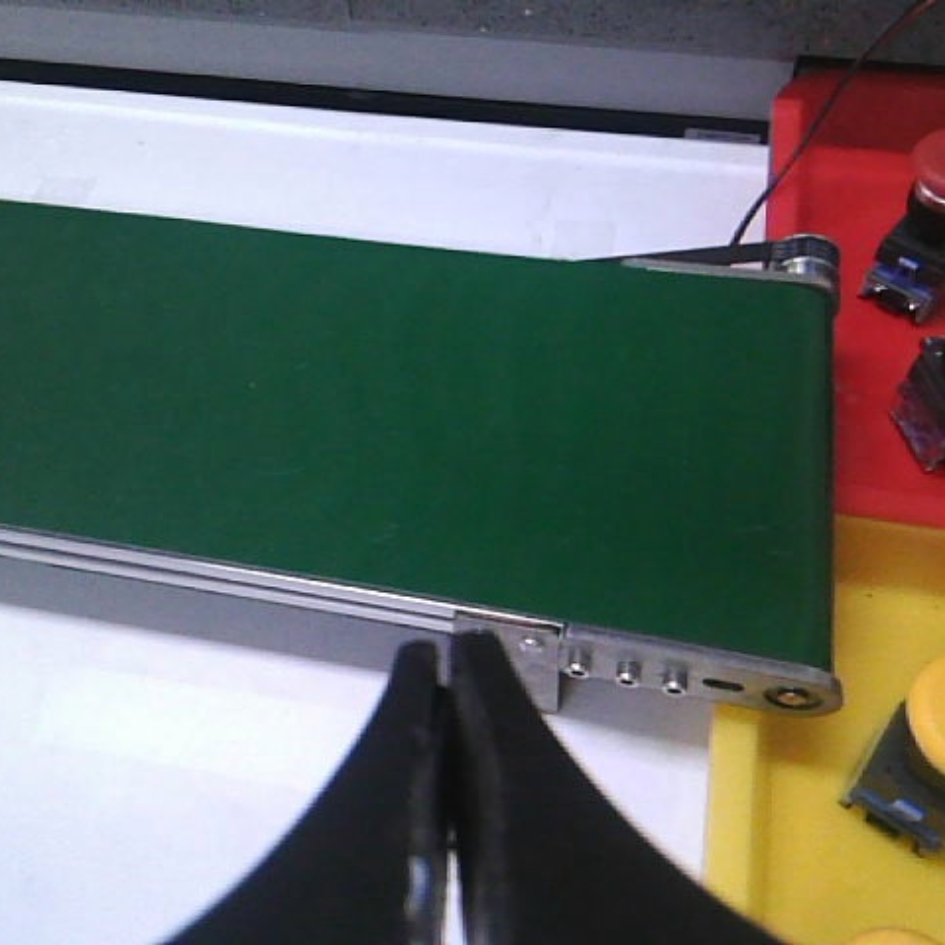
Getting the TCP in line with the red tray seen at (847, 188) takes 19 centimeters right and 2 centimeters up.
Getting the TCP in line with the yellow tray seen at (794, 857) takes 11 centimeters right and 16 centimeters down.
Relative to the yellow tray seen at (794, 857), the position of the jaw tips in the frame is higher.
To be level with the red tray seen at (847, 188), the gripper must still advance 40 centimeters.
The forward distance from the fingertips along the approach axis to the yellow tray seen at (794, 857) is 15 centimeters.
